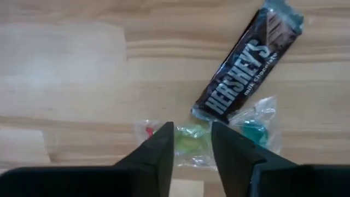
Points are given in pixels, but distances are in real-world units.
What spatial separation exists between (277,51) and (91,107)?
14.5cm

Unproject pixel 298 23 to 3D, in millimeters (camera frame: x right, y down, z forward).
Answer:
(74, -46, 109)

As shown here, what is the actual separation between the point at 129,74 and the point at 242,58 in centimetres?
8.1

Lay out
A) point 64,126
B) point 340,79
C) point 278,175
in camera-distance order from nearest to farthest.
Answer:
point 278,175
point 340,79
point 64,126

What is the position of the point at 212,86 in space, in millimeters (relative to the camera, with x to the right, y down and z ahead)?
(24, -9, 125)

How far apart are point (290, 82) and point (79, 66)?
156 mm

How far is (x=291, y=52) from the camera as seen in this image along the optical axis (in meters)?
0.12

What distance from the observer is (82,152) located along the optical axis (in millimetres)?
163

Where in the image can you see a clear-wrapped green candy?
[191,139]

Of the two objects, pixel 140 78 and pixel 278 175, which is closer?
pixel 278 175

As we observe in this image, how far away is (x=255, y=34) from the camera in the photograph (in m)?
0.11

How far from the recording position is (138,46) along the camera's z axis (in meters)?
0.13

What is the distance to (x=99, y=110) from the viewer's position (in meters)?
0.15

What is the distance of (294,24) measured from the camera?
109 millimetres

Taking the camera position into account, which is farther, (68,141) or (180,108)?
(68,141)

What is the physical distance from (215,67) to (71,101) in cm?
12.0

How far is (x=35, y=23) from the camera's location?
0.13 m

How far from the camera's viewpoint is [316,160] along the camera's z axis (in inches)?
5.46
